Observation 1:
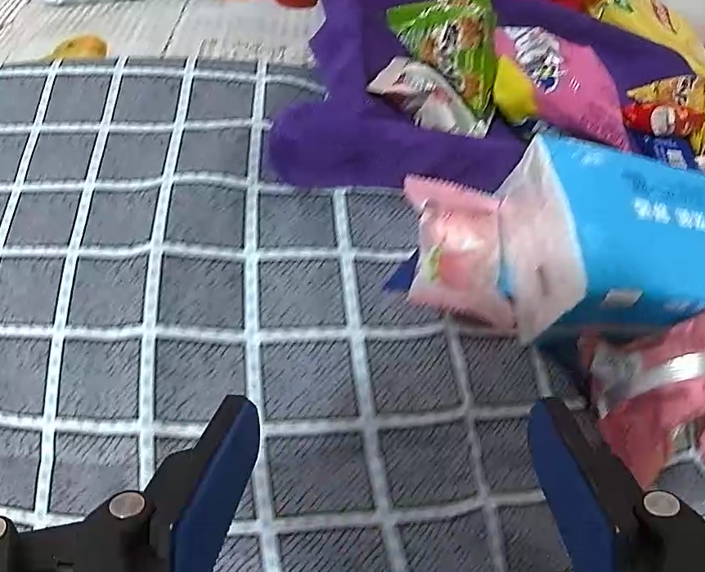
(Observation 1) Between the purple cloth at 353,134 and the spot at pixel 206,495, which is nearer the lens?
the spot at pixel 206,495
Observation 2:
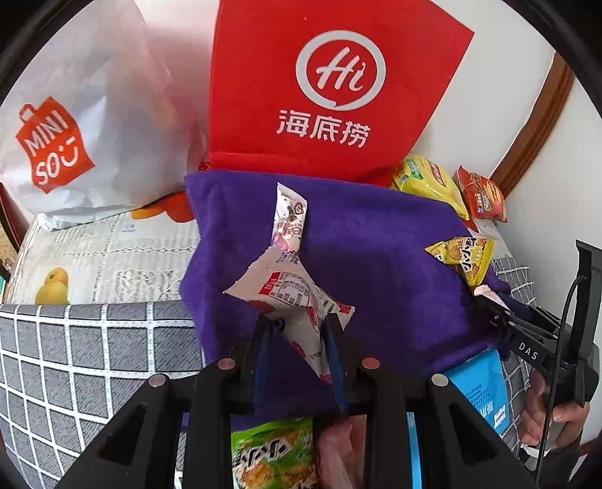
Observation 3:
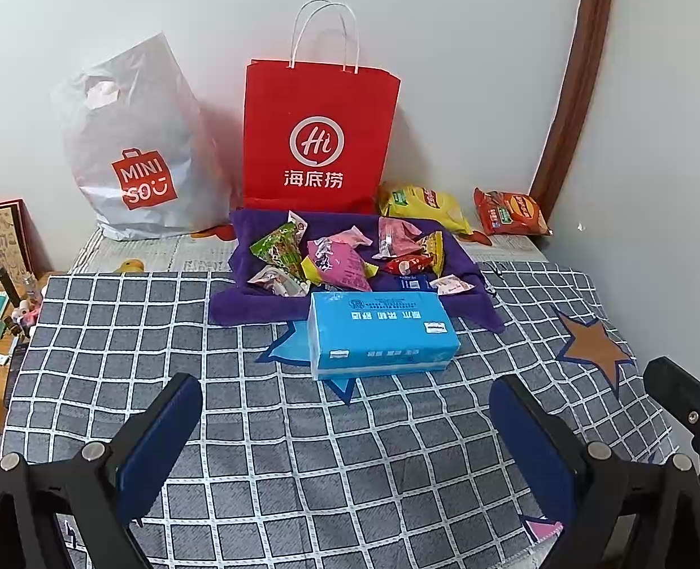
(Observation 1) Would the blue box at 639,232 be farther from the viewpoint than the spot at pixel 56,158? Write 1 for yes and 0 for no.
0
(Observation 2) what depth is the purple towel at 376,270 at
22.6 cm
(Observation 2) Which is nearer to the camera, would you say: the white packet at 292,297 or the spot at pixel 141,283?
the white packet at 292,297
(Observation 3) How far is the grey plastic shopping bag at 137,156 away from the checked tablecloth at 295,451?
43.7 cm
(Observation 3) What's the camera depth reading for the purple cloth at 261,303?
39.3 cm
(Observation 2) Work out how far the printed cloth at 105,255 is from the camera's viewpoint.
16.8 cm
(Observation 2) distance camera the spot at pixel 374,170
24.9 cm
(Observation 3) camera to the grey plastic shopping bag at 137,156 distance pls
40.6 cm
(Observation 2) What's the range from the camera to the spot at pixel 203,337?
12.8 cm
